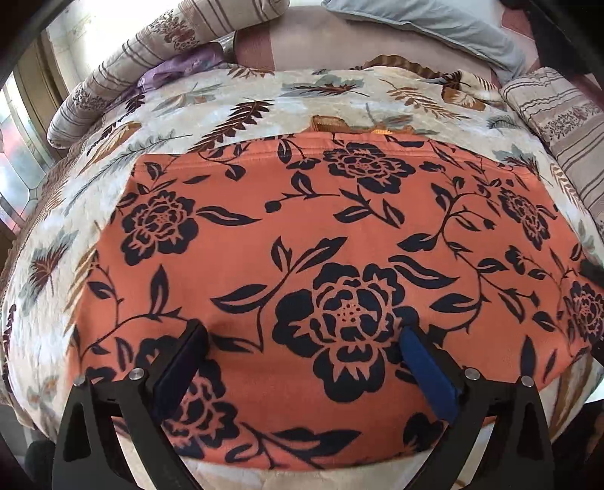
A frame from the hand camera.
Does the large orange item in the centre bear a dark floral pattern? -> Yes, it does.
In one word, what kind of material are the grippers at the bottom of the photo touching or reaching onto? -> Fabric
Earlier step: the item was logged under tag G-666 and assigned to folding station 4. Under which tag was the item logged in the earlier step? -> The item was logged under tag G-666.
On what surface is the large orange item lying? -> It is lying on a bed covered with a cream leaf-print cloth.
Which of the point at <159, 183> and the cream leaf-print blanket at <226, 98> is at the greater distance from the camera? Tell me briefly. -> Farther: the cream leaf-print blanket at <226, 98>
